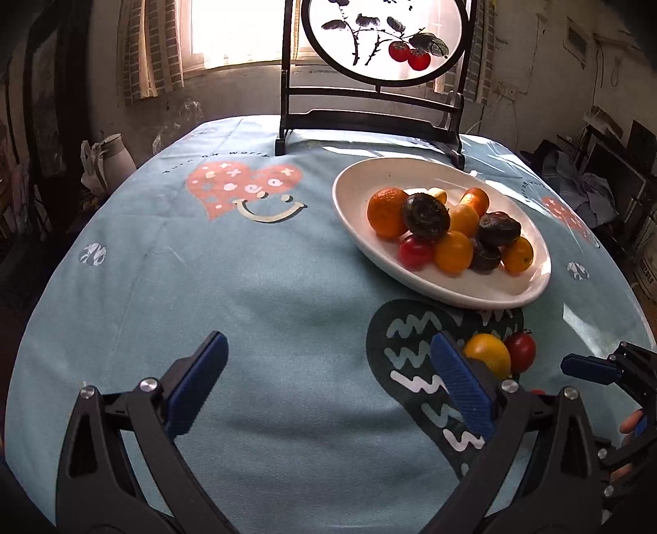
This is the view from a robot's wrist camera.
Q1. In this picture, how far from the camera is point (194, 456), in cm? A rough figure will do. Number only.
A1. 10

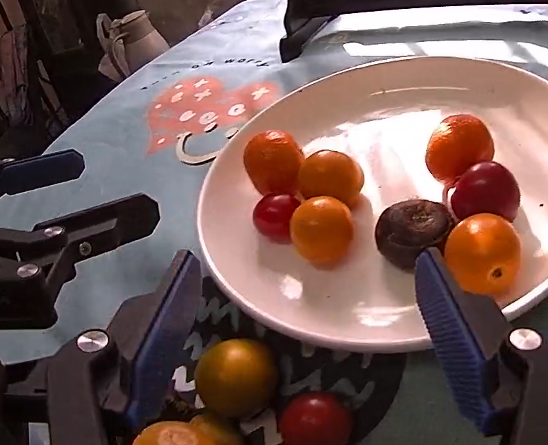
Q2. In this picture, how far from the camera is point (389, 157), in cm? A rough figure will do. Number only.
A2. 28

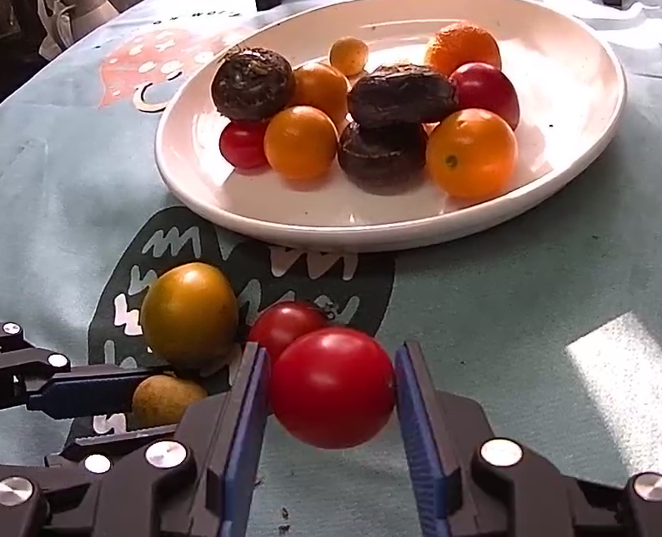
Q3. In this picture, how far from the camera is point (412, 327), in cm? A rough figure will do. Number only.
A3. 18

